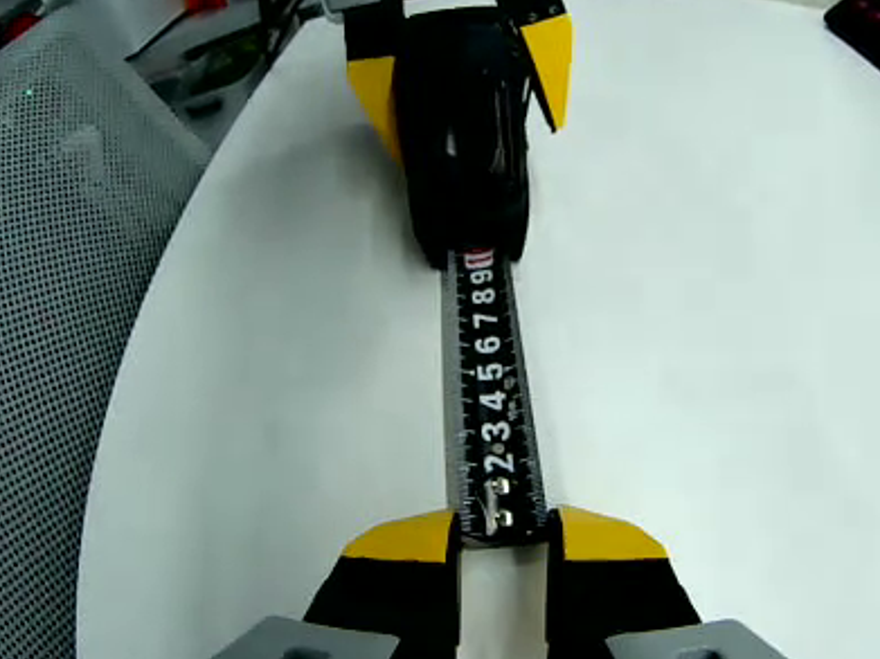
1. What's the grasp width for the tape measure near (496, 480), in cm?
2.4 centimeters.
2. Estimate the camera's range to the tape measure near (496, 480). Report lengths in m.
0.122 meters.
